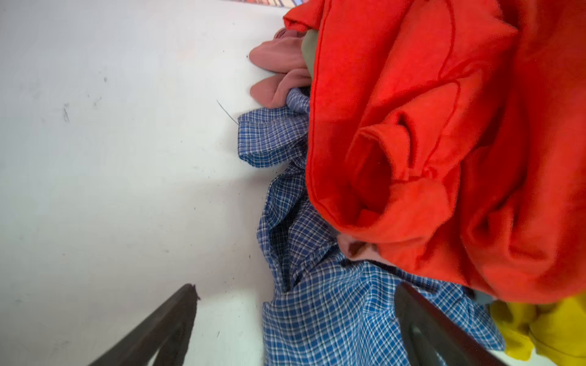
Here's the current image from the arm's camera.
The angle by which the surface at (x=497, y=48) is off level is 39°.
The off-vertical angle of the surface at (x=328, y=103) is 68°.
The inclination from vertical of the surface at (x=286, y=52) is 62°.
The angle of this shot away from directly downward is 26°.
